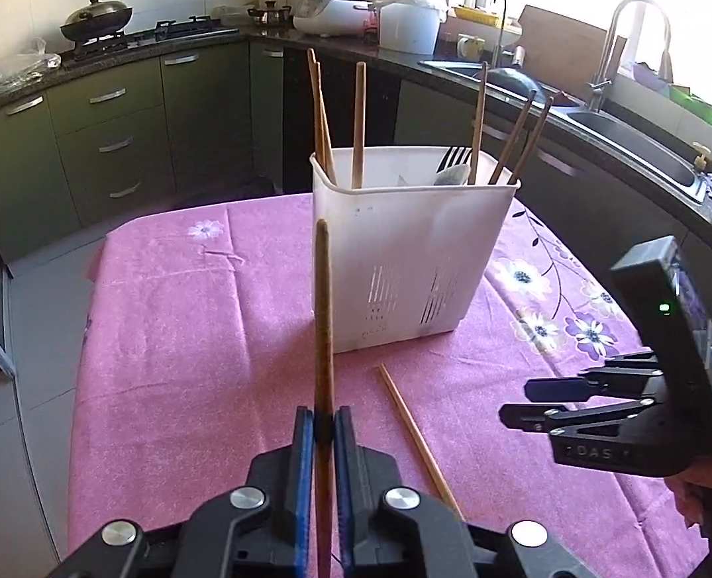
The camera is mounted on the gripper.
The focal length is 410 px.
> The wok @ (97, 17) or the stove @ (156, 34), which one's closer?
wok
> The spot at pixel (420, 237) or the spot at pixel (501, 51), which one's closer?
spot at pixel (420, 237)
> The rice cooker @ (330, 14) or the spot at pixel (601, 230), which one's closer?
spot at pixel (601, 230)
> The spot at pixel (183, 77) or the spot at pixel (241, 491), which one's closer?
spot at pixel (241, 491)
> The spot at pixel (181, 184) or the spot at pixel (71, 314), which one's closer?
spot at pixel (71, 314)
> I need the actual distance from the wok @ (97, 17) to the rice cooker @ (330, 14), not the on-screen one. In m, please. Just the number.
0.914
